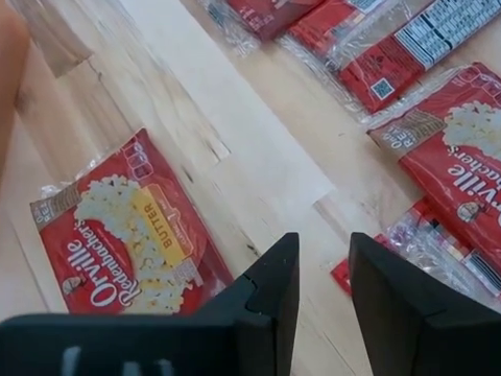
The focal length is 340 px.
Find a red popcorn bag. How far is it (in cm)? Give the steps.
Pixel: (137, 262)
Edges: (60, 285), (192, 205)
Apparent size = sqrt((192 - 60)**2 + (285 - 205)**2) = 154 px
Actual size ~ 10.1 cm
Depth = focal length * actual size / apparent size = 340 * 10.1 / 154 = 22.3 cm
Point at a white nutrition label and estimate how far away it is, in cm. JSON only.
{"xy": [440, 27], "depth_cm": 24.9}
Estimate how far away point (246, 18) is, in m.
0.271
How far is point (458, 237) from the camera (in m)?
0.209
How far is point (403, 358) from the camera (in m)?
0.066
